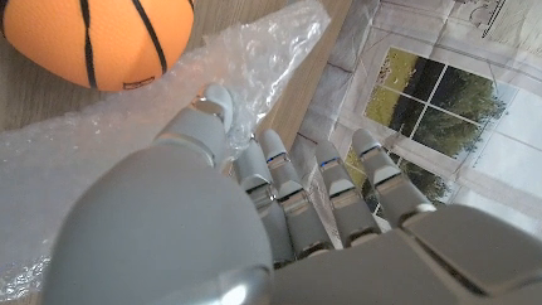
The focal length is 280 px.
### Given 1200 millimetres, is the spot at pixel <352, 27> nearer the camera than that? Reply YES or NO.
YES.

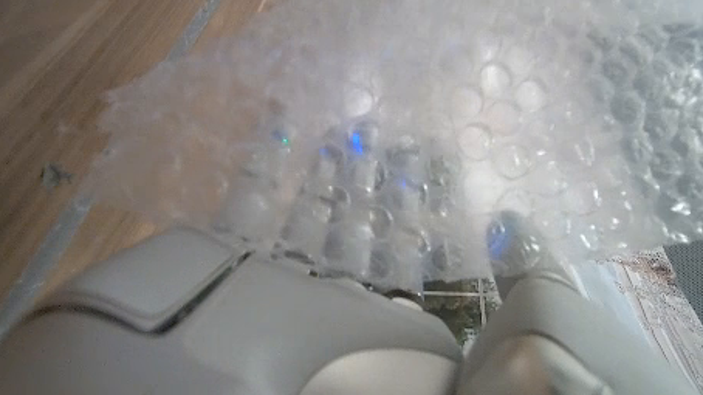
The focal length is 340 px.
### Given 100 millimetres, is the spot at pixel <101, 76> nearer the camera than that? Reply YES or NO.
NO.

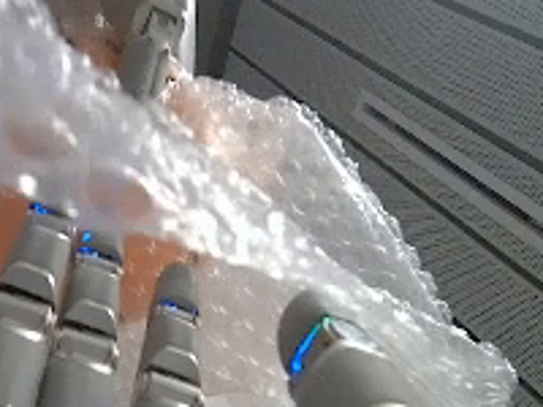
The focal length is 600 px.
### Given 900 millimetres, is the spot at pixel <438, 14> nearer the camera than that? Reply YES or NO.
NO.

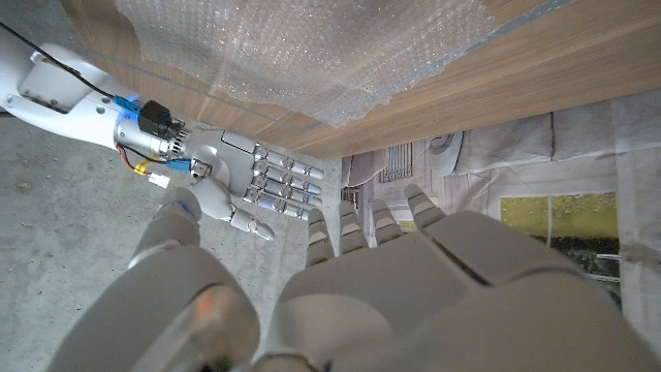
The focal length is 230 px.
### Given 900 millimetres, is the spot at pixel <248, 104> nearer the camera than that? Reply YES or NO.
YES.

